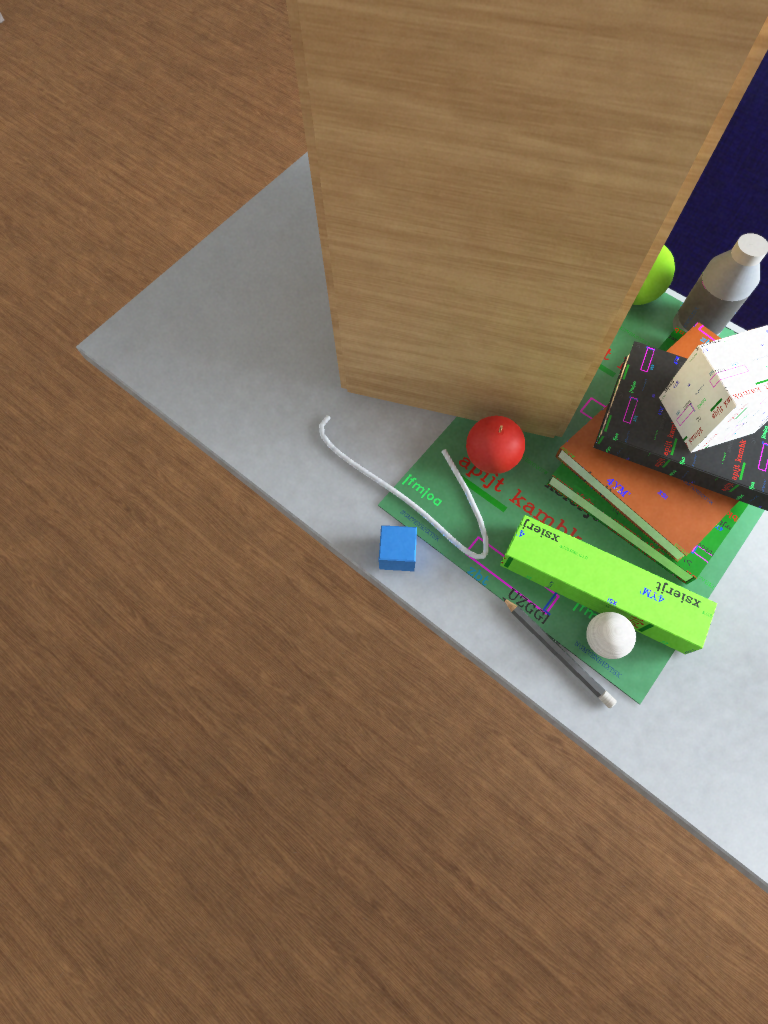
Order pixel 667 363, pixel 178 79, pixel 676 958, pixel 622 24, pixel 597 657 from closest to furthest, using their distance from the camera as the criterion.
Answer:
pixel 622 24 < pixel 597 657 < pixel 667 363 < pixel 676 958 < pixel 178 79

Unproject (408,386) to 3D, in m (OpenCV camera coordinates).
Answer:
(0.026, -0.134, 0.643)

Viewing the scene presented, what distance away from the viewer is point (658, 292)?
2.250 feet

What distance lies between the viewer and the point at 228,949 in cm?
128.5

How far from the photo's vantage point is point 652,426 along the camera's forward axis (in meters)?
0.586

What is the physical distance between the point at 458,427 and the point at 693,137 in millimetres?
360

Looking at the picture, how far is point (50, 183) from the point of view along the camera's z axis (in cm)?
214.0

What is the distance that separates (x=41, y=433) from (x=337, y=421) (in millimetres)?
1448

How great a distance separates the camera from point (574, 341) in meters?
0.514

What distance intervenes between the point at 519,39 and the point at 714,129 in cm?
12.0

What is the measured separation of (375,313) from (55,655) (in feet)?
4.539

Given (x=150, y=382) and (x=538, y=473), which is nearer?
(x=538, y=473)

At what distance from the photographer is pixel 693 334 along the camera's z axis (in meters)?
0.658

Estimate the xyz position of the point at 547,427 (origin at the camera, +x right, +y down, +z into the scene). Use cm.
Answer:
(17.5, -9.0, 64.4)

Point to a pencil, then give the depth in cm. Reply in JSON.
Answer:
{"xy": [561, 654], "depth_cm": 56.5}

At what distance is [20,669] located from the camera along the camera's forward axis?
4.954ft

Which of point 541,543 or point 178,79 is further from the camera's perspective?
point 178,79

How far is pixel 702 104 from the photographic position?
324mm

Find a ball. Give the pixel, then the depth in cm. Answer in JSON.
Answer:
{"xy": [611, 635], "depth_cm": 53.9}
